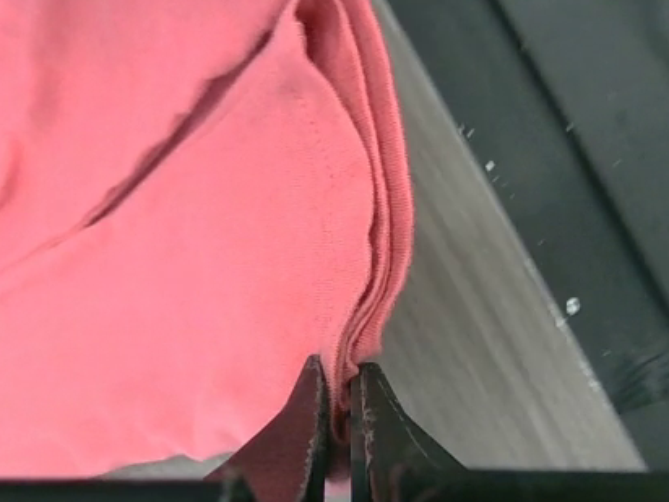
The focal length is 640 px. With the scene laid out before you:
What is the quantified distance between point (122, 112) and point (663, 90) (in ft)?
0.74

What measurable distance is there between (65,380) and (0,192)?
0.329ft

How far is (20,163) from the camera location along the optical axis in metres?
0.33

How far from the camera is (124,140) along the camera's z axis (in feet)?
0.96

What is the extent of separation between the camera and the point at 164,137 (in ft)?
0.91

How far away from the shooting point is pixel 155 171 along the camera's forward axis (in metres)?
0.28

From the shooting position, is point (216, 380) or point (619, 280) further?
point (216, 380)

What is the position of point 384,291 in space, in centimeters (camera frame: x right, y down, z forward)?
(1.2, 1.0, 15.0)

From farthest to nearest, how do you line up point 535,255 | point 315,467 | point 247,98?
point 535,255
point 247,98
point 315,467

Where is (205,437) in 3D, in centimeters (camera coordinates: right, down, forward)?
(-5.7, 8.3, 28.0)

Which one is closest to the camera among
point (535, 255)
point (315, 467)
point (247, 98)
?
point (315, 467)

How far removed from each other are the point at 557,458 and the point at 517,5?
189 millimetres

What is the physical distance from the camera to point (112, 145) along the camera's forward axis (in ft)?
0.98

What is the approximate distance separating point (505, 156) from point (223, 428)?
0.17m

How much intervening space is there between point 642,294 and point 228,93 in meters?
0.18

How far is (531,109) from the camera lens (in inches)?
10.27

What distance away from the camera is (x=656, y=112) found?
24.2 centimetres

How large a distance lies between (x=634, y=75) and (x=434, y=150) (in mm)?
82

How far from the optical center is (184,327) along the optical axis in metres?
0.28

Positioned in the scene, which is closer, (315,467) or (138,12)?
(315,467)

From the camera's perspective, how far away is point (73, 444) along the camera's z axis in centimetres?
31.9

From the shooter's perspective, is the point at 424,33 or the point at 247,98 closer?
the point at 247,98

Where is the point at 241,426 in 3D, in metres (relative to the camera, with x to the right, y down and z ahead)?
(-0.039, 0.073, 0.261)
